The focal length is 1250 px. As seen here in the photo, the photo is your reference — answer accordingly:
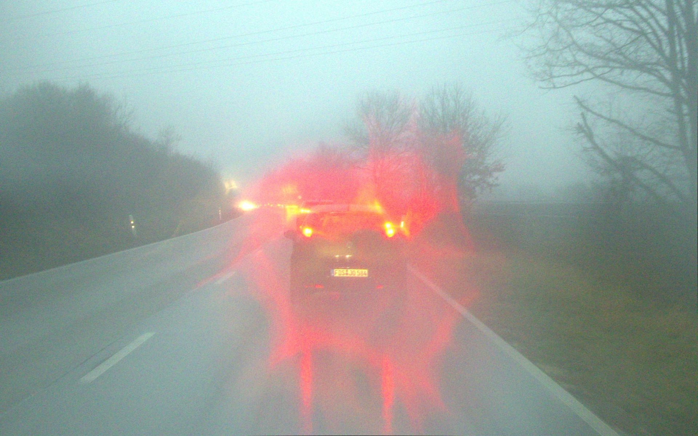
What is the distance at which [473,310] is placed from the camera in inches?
676

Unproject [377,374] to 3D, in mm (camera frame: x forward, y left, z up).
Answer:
(16606, -418, -2125)

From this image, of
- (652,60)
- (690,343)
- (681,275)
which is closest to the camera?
(690,343)

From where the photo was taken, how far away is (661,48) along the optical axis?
34.4m

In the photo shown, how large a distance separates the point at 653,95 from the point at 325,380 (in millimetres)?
22183

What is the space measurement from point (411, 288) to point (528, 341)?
2979mm

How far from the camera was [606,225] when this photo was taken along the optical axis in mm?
30337

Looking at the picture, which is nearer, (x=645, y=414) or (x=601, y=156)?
(x=645, y=414)

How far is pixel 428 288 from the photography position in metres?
16.6

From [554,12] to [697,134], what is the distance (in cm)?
533

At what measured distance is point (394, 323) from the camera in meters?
16.6

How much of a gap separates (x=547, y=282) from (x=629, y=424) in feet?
46.3

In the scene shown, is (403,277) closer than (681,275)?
Yes

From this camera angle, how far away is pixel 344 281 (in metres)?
16.6

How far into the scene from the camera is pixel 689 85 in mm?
33950

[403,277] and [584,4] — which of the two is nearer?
[403,277]

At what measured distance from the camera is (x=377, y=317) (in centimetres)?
1655

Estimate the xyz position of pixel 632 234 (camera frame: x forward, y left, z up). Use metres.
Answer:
(30.63, -7.02, -0.50)

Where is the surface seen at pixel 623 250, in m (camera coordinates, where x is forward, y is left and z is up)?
(30.55, -6.79, -0.91)

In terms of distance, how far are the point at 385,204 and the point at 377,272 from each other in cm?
91

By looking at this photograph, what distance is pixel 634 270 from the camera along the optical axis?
27.6 meters

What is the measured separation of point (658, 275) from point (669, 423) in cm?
1542

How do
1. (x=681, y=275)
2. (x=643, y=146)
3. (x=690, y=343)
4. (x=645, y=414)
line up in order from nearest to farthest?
(x=645, y=414) → (x=690, y=343) → (x=681, y=275) → (x=643, y=146)
